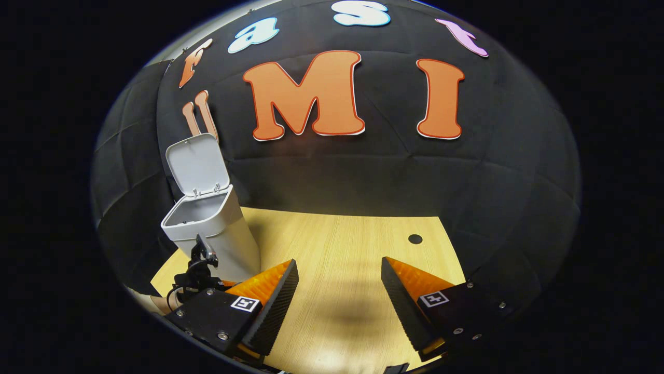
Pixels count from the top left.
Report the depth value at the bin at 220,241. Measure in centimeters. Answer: Approx. 30.1cm.
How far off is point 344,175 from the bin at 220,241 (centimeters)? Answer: Approx. 42.2cm.
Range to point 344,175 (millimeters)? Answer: Approx. 546mm.
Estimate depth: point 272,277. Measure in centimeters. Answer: Approx. 10.9cm.
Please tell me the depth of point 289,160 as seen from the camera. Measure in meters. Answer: Approx. 0.537m.
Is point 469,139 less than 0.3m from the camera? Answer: No.
